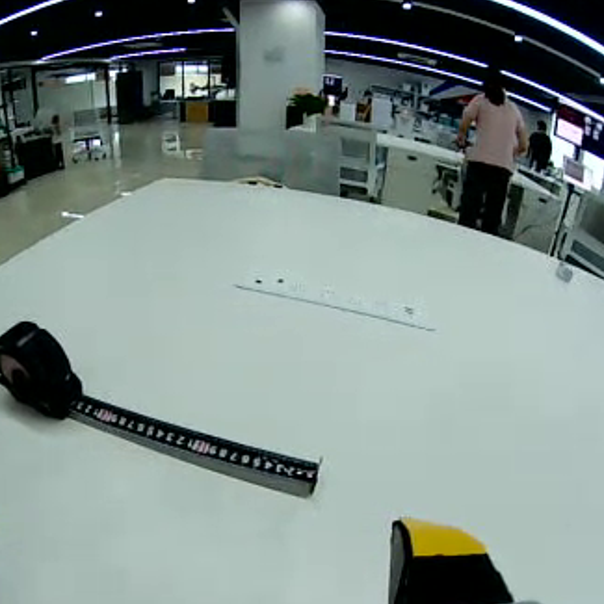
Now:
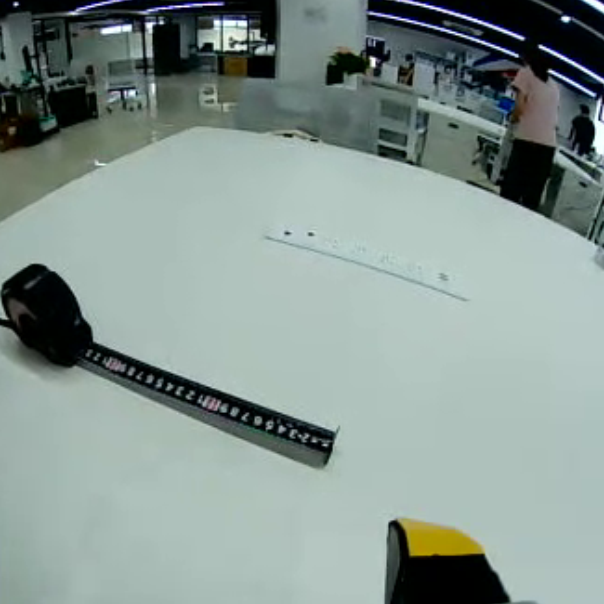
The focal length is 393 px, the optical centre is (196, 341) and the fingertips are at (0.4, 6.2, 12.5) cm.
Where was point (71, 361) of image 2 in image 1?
[63, 414]
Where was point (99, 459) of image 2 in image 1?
[97, 504]
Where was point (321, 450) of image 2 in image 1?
[307, 480]
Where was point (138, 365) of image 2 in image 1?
[128, 415]
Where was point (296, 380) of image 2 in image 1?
[277, 419]
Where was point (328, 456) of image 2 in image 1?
[313, 486]
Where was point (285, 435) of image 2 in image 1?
[272, 470]
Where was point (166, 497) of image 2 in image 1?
[164, 534]
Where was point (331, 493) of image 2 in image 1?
[319, 520]
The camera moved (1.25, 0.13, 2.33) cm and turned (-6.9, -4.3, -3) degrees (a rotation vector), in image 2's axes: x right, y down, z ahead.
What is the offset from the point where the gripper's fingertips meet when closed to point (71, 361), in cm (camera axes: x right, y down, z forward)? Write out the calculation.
Match in image 1: (63, 414)
Lens distortion: too large to triangulate
Estimated depth ≈ 36.0 cm
Right of the camera ≈ -11.8 cm
Down from the camera ≈ 1.9 cm
Offset = (right, down, depth) − fingertips = (-11.8, 1.9, 36.0) − (0.4, 6.2, 12.5) = (-12.2, -4.3, 23.5) cm
Is that point where the fingertips would close? no
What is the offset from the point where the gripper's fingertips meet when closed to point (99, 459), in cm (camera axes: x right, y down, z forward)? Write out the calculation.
Match in image 1: (97, 504)
Lens distortion: too large to triangulate
Estimated depth ≈ 29.1 cm
Right of the camera ≈ -7.6 cm
Down from the camera ≈ 9.3 cm
Offset = (right, down, depth) − fingertips = (-7.6, 9.3, 29.1) − (0.4, 6.2, 12.5) = (-8.0, 3.1, 16.6) cm
Is that point where the fingertips would close? no
